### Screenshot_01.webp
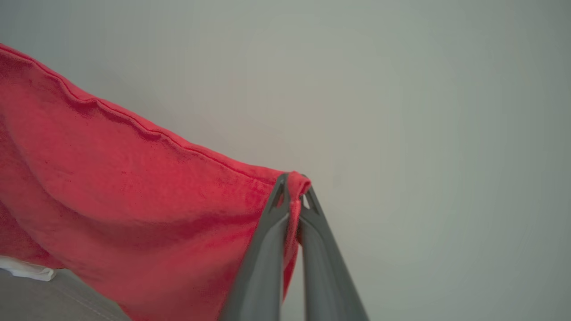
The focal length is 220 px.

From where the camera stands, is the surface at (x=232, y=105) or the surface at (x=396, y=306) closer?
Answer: surface at (x=232, y=105)
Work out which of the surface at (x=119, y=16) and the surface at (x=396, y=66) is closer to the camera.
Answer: surface at (x=119, y=16)
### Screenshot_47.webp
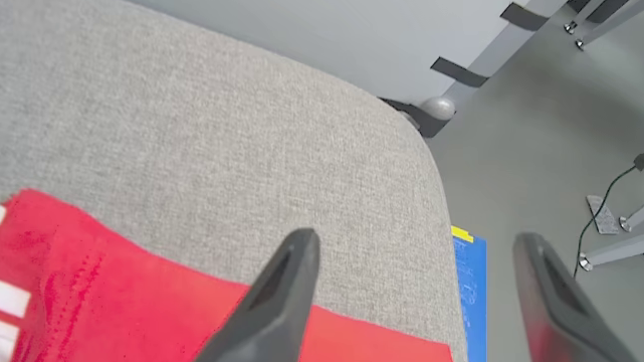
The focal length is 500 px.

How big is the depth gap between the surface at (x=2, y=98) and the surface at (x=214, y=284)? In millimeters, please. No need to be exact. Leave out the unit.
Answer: 34
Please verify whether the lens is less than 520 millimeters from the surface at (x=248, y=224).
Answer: Yes.
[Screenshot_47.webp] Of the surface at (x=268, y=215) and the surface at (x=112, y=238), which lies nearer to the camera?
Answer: surface at (x=112, y=238)
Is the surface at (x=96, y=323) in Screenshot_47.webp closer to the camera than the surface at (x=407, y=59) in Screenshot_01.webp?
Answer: Yes.
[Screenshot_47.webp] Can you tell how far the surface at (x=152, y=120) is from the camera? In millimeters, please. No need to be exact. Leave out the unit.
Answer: 280
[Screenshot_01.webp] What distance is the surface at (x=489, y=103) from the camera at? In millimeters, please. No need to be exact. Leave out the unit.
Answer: 286
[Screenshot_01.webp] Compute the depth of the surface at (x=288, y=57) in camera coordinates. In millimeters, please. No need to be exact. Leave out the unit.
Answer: 309
